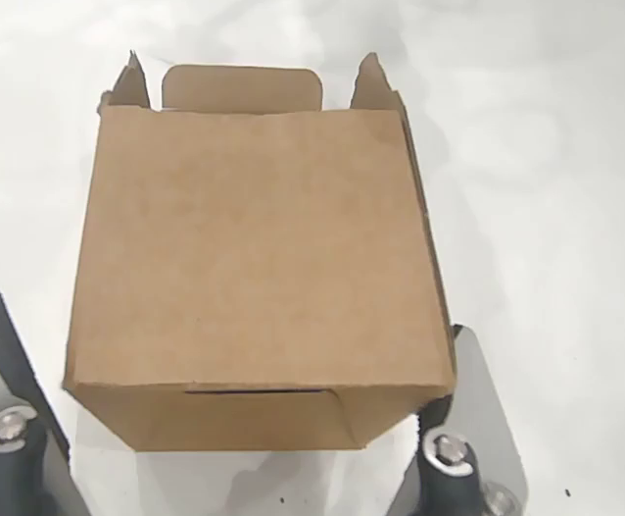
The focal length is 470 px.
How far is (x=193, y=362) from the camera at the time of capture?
0.094 meters

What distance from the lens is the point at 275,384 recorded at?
97 millimetres

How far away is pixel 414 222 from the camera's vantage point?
11.7cm

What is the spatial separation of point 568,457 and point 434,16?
0.836ft

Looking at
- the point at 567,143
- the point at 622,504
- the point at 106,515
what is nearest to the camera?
the point at 106,515

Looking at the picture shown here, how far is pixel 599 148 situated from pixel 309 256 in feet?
0.719

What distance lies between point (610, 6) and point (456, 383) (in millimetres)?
343

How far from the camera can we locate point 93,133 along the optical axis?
0.733ft

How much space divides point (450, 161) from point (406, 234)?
144 millimetres

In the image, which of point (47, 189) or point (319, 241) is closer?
point (319, 241)

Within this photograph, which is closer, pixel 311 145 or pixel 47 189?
pixel 311 145

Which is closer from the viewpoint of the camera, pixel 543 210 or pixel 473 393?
pixel 473 393

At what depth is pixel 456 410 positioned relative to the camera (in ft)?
0.327

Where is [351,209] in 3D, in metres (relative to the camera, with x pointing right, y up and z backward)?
(0.009, 0.011, -0.117)

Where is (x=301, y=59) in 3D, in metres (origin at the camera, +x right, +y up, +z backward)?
(-0.007, 0.108, -0.271)

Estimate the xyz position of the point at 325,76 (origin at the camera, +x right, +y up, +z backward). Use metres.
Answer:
(0.006, 0.096, -0.266)

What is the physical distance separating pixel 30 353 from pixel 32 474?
111 mm

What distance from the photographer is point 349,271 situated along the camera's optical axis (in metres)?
0.109

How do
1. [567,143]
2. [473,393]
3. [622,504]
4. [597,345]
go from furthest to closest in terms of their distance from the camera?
[567,143], [597,345], [622,504], [473,393]

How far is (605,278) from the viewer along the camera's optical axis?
220mm

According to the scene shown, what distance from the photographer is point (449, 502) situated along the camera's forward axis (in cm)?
7.8

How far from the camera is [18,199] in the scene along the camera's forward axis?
0.198 metres

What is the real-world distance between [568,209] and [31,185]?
0.817 feet
